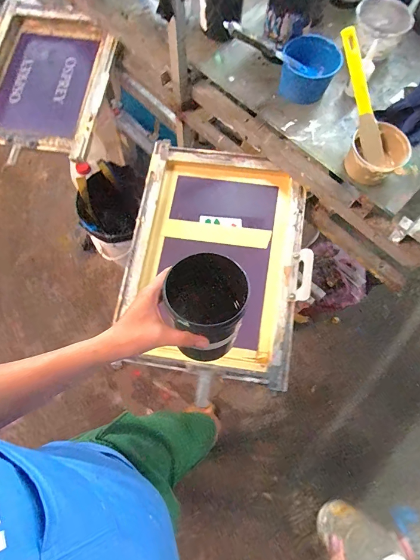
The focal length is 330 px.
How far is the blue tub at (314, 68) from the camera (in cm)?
75.6
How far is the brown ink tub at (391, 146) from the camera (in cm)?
68.4
